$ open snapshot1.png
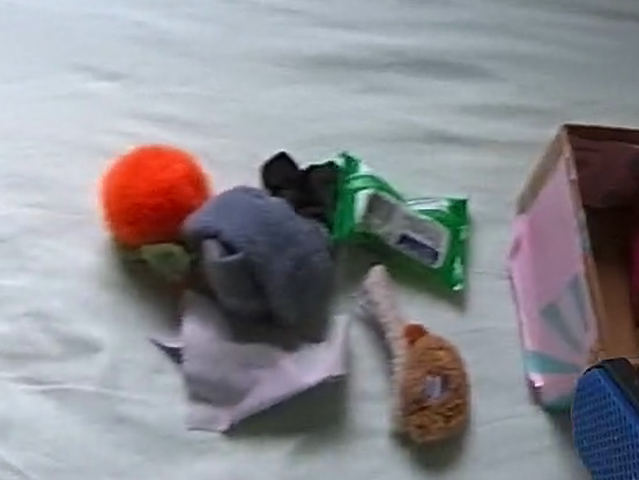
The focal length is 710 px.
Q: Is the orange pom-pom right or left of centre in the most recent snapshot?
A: left
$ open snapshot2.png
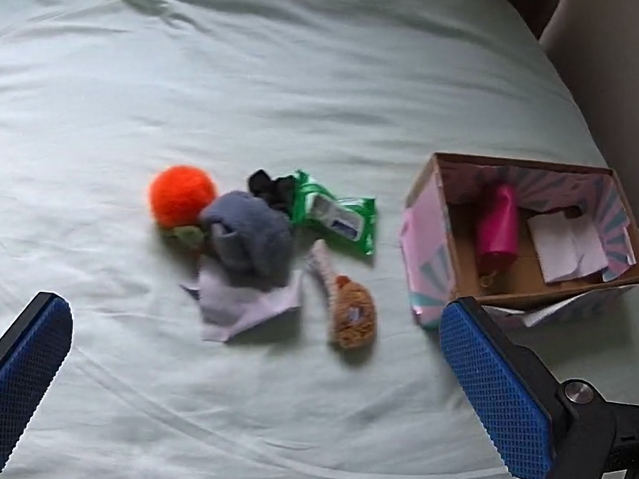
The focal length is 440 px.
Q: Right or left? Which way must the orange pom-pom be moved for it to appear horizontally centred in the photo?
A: right
